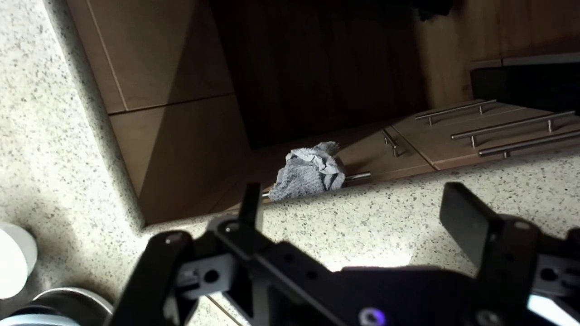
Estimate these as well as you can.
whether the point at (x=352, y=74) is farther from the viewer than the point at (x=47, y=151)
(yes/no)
yes
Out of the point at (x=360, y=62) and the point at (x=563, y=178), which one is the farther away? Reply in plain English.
The farther one is the point at (x=360, y=62).
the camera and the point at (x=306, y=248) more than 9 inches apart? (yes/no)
yes
